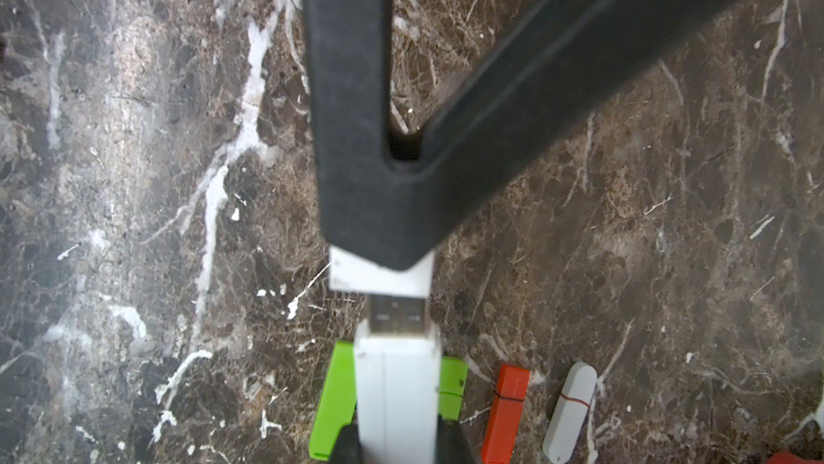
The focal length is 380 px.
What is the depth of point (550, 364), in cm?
23.6
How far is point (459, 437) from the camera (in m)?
0.087
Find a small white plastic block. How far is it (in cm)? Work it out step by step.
Position in the image: (575, 399)
Opposite edges: (553, 463), (587, 365)
Span in the image = √((587 - 553)² + (463 - 365)²) = 104 px
Physical span ≈ 6.0 cm
Depth = focal length · physical span / span in the image = 380 · 6.0 / 104 = 21.9 cm
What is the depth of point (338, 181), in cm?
5.2
